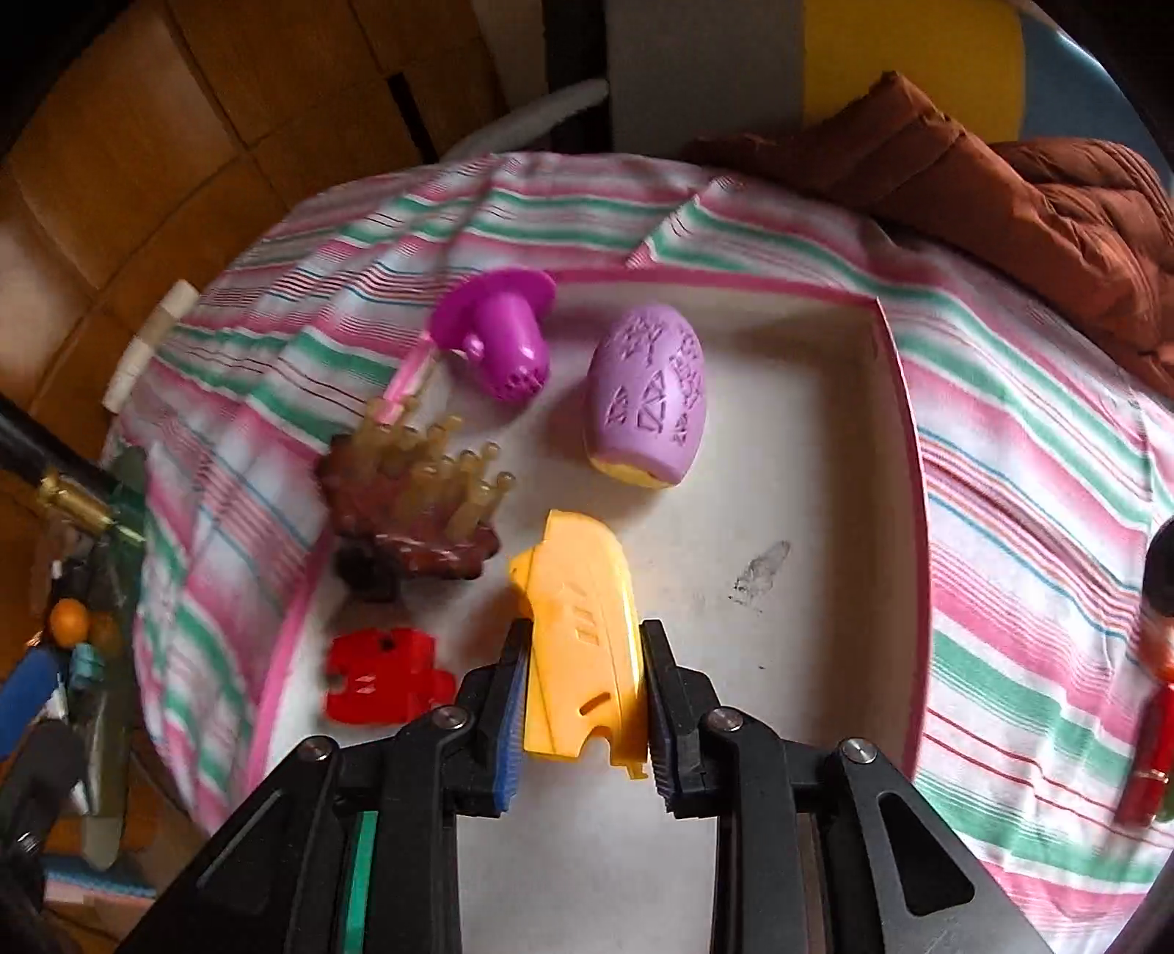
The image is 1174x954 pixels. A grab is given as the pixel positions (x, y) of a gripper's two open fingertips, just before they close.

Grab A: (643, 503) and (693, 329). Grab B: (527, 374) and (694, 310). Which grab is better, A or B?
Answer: A

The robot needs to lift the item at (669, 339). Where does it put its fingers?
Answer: [[569, 400], [729, 403]]

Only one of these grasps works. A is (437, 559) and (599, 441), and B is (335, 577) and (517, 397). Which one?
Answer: B

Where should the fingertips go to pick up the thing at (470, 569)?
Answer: [[355, 581], [493, 429]]

